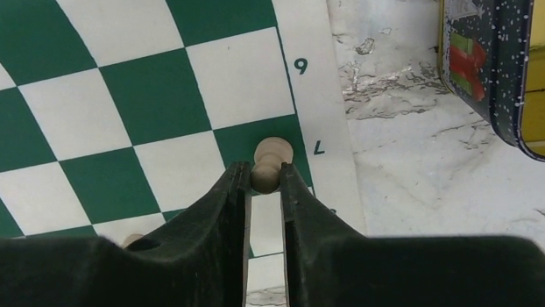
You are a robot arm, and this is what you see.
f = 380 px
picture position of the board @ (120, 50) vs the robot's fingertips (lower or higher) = Higher.
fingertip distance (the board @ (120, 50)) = 74 millimetres.
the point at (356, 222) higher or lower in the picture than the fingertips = Lower.
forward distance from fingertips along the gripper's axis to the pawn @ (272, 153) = 9 millimetres.
